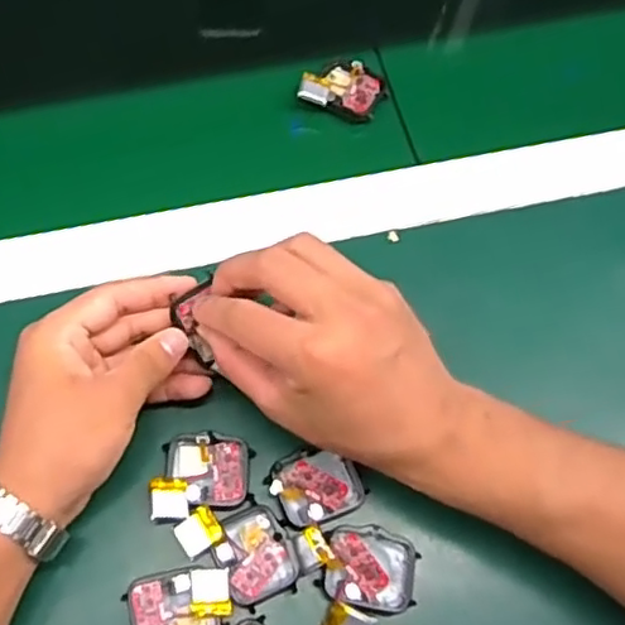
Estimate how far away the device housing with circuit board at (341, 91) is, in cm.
48.4
